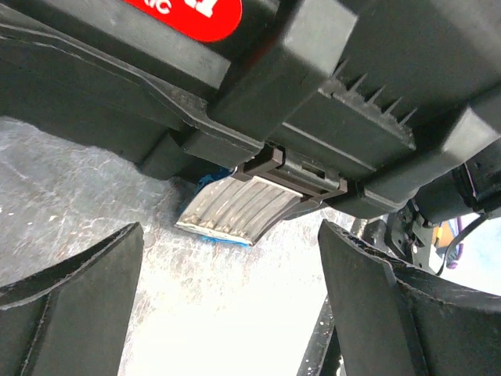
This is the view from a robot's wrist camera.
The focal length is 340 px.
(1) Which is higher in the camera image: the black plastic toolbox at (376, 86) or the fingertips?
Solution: In the camera image, the black plastic toolbox at (376, 86) appears higher than the fingertips.
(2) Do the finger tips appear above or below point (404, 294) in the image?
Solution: In the image, the finger tips are above point (404, 294).
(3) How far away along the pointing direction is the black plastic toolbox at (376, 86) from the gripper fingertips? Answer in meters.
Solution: Still 0.04 m.
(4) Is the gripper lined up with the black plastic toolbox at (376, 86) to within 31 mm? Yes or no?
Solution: no
